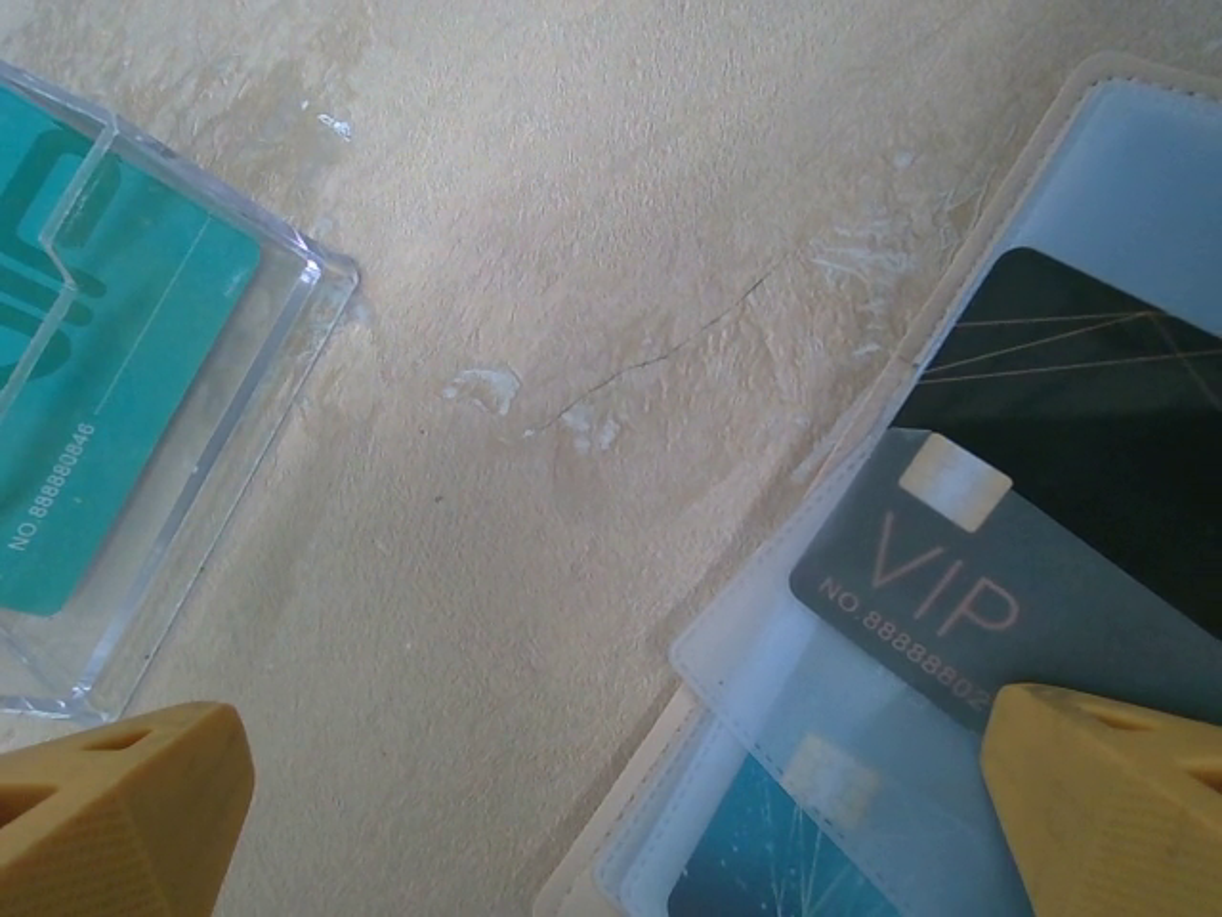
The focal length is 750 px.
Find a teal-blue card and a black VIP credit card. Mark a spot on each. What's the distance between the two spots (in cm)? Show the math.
Teal-blue card: pixel (159, 268), depth ≈ 14.5 cm
Black VIP credit card: pixel (1033, 539), depth ≈ 10.4 cm
Offset across the image ≈ 15.5 cm
Depth offset = 14.5 − 10.4 = 4.1 cm
Distance = √(offset across the image² + depth offset²) = √(15.5² + 4.1²) = 16.0 cm
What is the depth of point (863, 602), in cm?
10.8
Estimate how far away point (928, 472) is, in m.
0.11
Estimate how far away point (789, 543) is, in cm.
11.6
